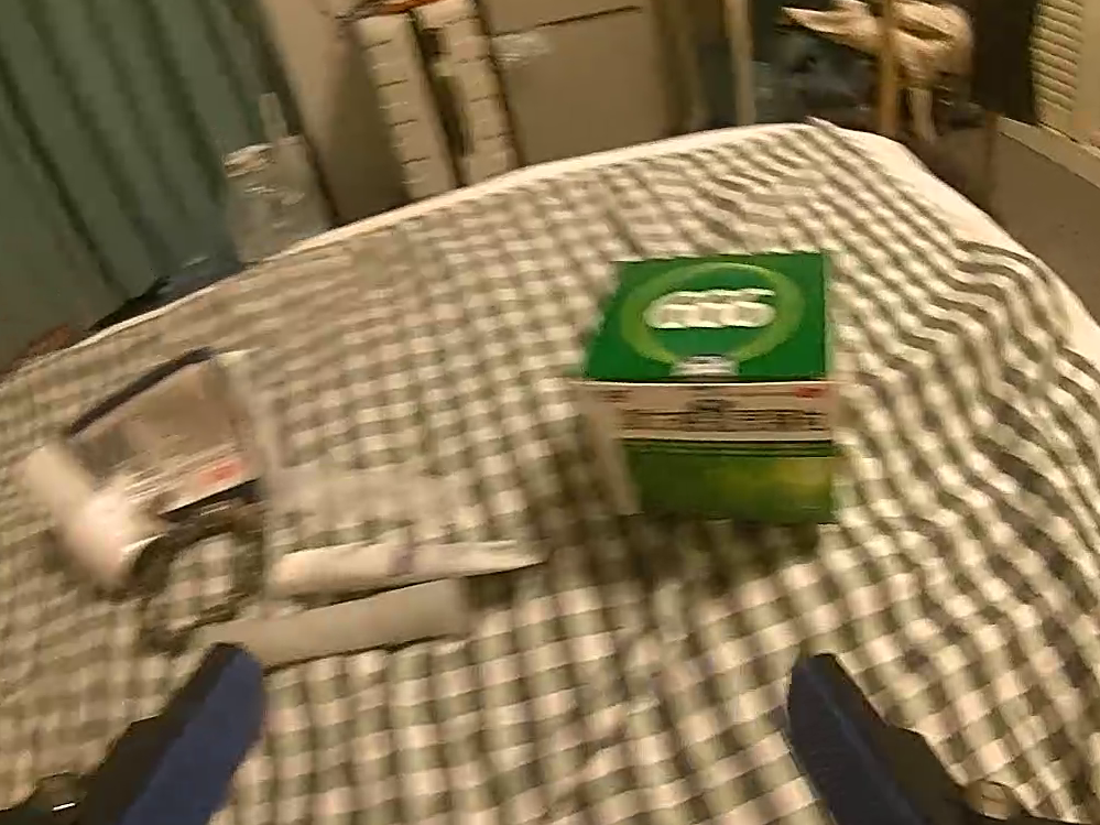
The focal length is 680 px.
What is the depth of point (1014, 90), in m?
0.98
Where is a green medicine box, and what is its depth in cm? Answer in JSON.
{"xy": [707, 397], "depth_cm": 20.7}
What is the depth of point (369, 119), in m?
1.76
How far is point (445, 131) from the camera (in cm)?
151.2
